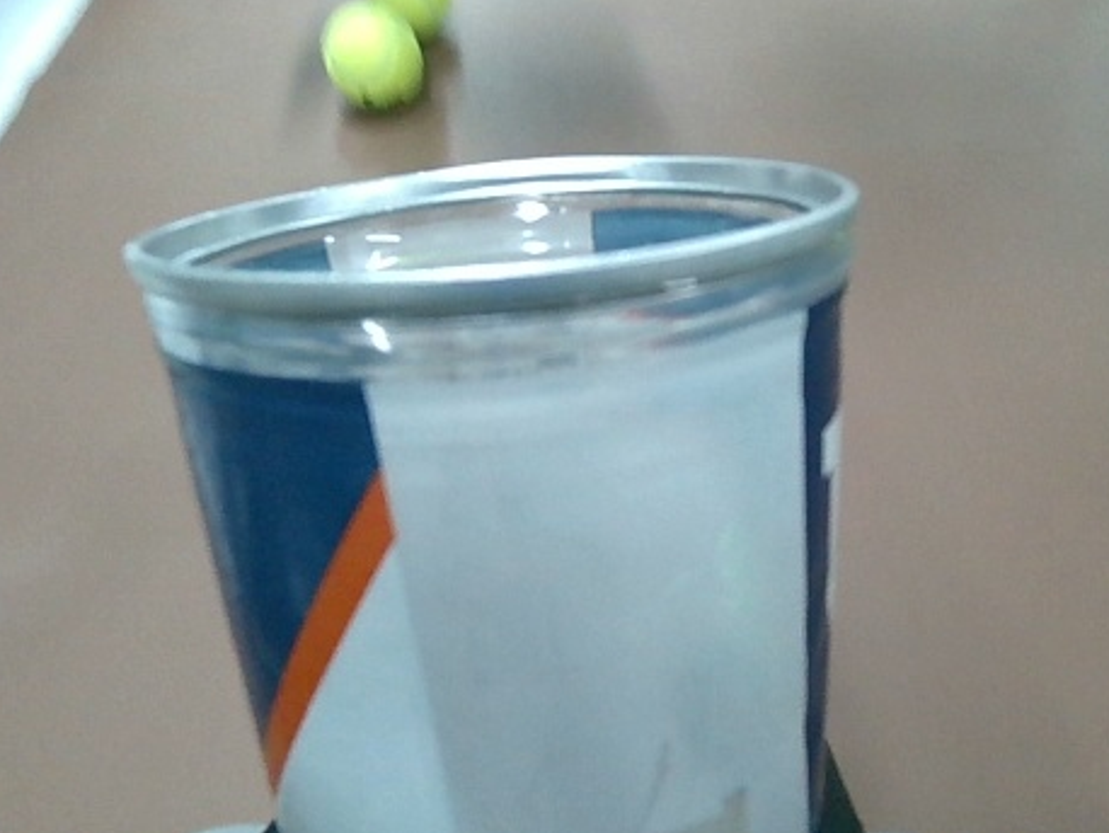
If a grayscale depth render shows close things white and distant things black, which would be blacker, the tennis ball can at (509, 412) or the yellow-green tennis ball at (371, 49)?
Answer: the yellow-green tennis ball
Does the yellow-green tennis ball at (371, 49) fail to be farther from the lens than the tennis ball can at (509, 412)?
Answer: no
